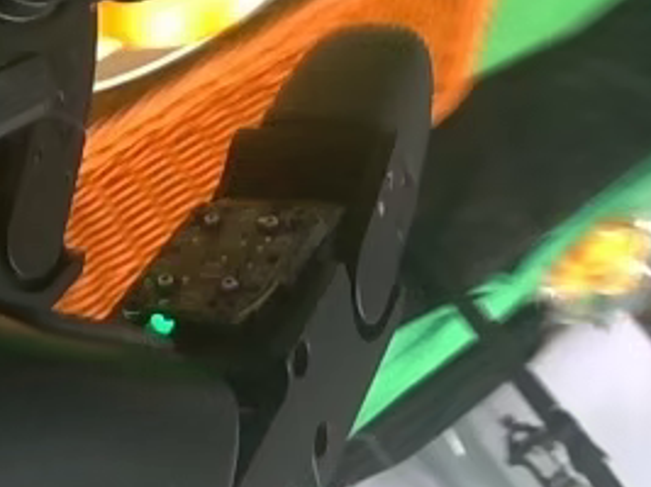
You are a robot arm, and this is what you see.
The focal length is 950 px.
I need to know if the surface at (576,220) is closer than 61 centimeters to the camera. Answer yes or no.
No
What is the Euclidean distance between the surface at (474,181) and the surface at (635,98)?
Looks like 0.208 meters.
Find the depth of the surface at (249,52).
About 0.356 meters from the camera.
